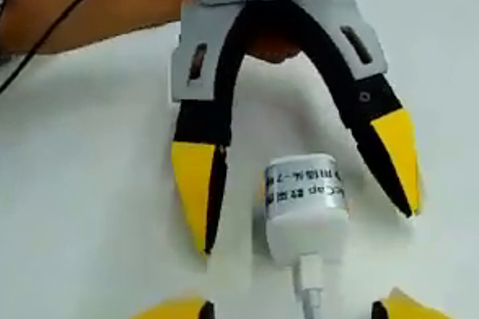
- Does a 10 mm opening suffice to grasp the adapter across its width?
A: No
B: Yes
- A
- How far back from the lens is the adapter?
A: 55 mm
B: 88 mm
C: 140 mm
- C
